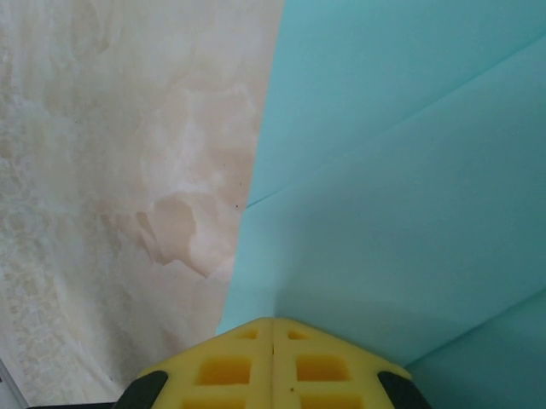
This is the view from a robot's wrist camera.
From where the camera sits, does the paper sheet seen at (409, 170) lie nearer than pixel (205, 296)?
Yep
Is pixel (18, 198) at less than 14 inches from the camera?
Yep
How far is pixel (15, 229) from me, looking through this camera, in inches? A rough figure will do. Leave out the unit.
11
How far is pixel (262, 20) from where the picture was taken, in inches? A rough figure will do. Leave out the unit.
3
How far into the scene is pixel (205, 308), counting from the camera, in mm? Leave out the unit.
113
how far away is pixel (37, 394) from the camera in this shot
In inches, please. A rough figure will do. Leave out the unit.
13
